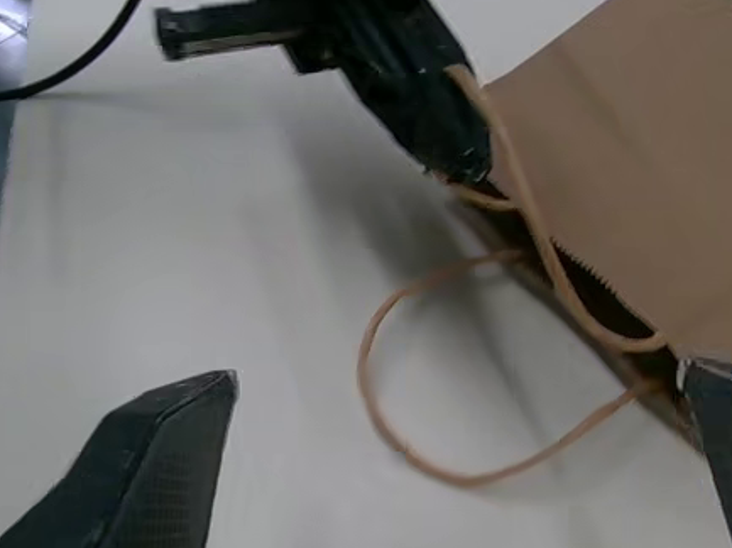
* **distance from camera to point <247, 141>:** 32 centimeters
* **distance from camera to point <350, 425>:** 22 centimeters
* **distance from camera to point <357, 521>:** 20 centimeters
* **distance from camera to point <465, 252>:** 28 centimeters
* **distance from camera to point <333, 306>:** 26 centimeters
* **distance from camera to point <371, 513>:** 20 centimeters
